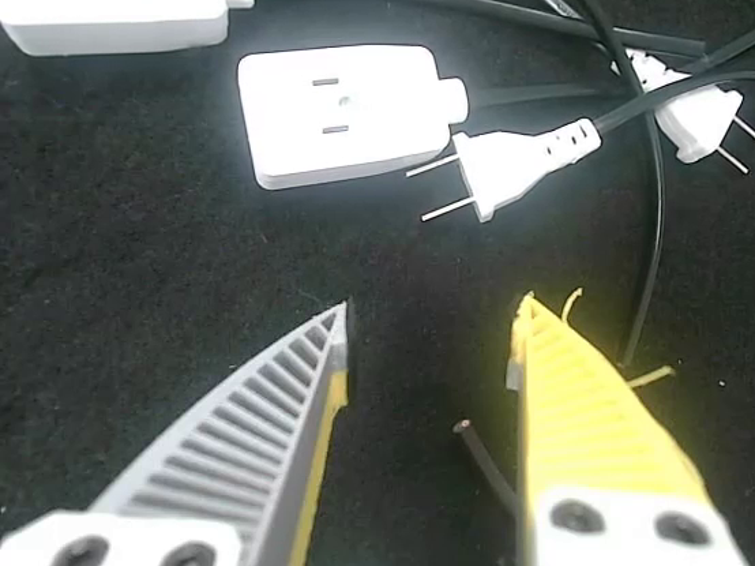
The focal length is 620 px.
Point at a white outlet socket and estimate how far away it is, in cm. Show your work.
Location: (341, 112)
Endpoints: (245, 125), (465, 92)
Apparent span = sqrt((465 - 245)^2 + (125 - 92)^2) = 222 px
True span ≈ 5.6 cm
Distance from the camera = focal length * true span / apparent span = 620 * 5.6 / 222 = 15.6 cm
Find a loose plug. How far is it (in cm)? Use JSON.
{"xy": [511, 168], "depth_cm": 16.4}
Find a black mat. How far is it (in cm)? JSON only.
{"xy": [123, 325], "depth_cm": 15.4}
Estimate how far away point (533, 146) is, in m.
0.165
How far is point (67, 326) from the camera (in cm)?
15.1
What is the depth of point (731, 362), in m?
0.187
